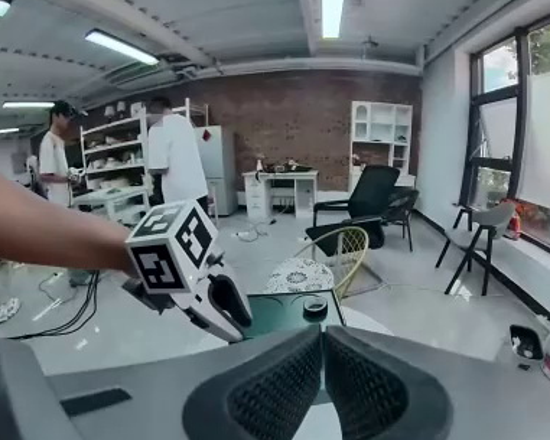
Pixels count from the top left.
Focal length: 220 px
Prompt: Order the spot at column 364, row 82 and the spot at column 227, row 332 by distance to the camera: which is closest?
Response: spot at column 227, row 332

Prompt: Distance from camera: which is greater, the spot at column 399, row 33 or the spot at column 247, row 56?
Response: spot at column 247, row 56

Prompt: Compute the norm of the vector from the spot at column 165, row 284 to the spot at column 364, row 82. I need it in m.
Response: 4.42

